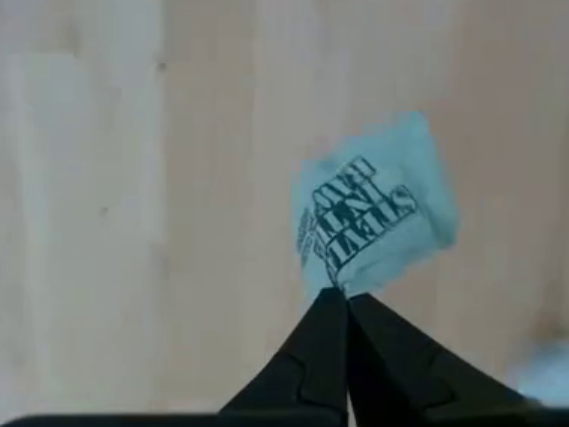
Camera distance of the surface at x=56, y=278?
Close to 29.3 centimeters.
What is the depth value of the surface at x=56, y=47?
About 25.6 centimeters.
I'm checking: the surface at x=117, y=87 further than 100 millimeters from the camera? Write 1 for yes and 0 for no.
1
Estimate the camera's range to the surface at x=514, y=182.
Maybe 21.2 centimeters.
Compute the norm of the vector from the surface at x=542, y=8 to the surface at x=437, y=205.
~13.5 centimeters
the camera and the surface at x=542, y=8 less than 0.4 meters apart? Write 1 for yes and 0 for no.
1
